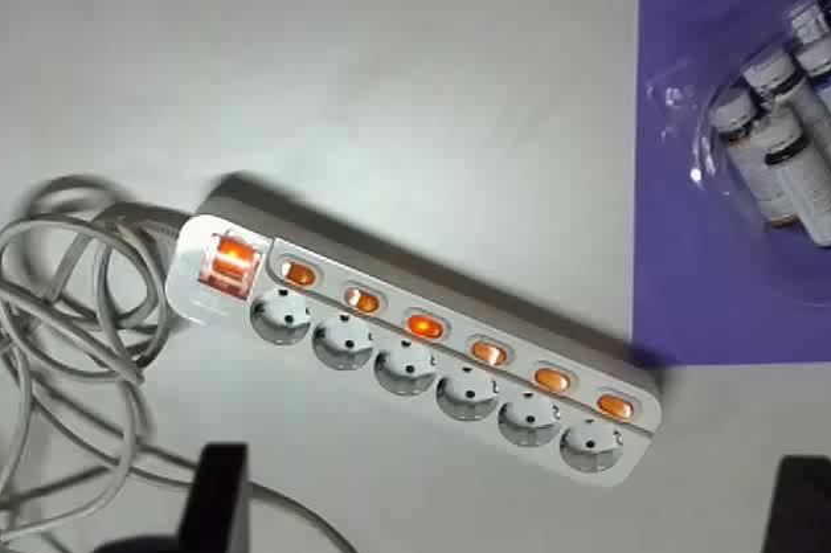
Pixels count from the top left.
What's the span of the white power strip at (x=406, y=328) along its longest direction?
[A] 26 inches
[B] 12 inches
B
will need to grip the white power strip at (x=406, y=328), how wide is it
[A] 6 inches
[B] 11 inches
[C] 2 inches
[D] 4 inches
D
Tell me the distance between the camera and the white power strip at (x=406, y=328).
[A] 23 inches
[B] 14 inches
A
